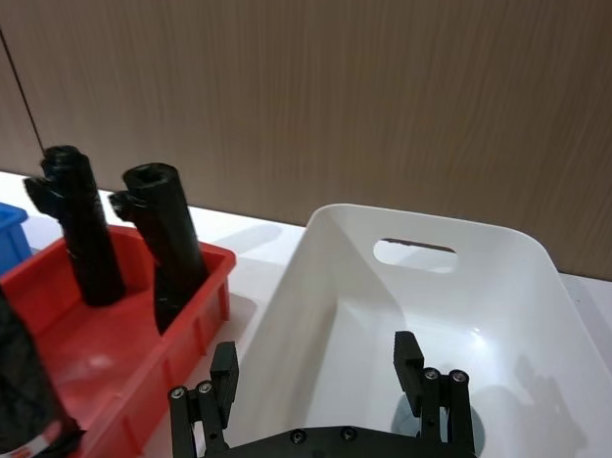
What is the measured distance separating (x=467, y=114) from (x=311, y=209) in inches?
9.03

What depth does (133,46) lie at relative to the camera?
0.488 metres

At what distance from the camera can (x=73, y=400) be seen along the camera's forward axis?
310mm

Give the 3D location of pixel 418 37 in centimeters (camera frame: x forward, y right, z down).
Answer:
(39.5, 11.6, -19.8)

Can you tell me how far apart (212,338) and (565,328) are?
0.289m

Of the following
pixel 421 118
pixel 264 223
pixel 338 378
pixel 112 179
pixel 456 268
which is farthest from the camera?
pixel 112 179

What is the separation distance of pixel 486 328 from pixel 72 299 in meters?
0.413

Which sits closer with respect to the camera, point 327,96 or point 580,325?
point 580,325

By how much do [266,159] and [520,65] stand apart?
12.12 inches

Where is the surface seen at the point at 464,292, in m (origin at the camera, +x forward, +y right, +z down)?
(0.372, 0.153, 0.061)

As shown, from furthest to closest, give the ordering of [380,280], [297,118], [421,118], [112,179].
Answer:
1. [112,179]
2. [297,118]
3. [421,118]
4. [380,280]

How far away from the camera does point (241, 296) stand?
1.398ft

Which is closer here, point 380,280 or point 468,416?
point 468,416

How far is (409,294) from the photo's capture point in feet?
1.284

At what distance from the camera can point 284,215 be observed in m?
0.557

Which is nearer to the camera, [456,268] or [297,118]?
[456,268]

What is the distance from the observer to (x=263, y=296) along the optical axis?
0.427m

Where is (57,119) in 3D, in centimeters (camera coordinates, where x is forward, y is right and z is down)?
(58.4, -38.0, -16.7)

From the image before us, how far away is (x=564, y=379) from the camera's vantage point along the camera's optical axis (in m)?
0.251

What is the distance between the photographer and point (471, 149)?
0.437 meters

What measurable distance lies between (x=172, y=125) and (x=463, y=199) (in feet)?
1.300

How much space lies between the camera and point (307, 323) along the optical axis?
1.171 feet

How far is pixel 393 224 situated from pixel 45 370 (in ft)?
0.917
